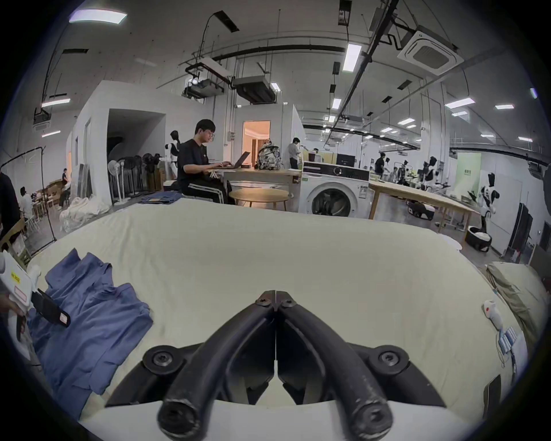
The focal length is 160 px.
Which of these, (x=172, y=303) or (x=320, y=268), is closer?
(x=172, y=303)

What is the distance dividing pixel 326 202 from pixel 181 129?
5278 mm

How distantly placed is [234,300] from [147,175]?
512.6cm

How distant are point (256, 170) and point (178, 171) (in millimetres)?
870

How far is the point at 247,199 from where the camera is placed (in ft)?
5.325

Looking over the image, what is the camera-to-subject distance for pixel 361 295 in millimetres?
342

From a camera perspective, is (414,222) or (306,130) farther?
(306,130)

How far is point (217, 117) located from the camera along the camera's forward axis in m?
5.162

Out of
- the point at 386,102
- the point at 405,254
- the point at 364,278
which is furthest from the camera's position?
the point at 386,102

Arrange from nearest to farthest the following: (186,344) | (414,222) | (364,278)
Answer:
1. (186,344)
2. (364,278)
3. (414,222)

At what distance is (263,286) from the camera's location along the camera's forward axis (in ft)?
1.208

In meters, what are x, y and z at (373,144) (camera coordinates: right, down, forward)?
(4.692, -3.629, 6.384)

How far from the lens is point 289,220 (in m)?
0.787

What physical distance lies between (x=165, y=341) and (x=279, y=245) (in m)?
0.444

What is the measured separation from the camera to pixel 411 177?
4.678 metres

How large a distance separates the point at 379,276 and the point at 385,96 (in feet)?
30.466

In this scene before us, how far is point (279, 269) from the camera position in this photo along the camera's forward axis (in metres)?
0.436

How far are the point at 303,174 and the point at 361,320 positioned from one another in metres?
1.206

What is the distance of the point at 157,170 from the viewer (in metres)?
3.759

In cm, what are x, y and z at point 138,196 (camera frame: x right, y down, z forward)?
(-370.4, -65.6, 335.7)

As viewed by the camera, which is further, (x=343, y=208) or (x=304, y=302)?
(x=343, y=208)

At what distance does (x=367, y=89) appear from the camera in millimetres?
5370

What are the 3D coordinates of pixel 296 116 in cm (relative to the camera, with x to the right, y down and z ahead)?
(91.7, -444.7, 603.5)
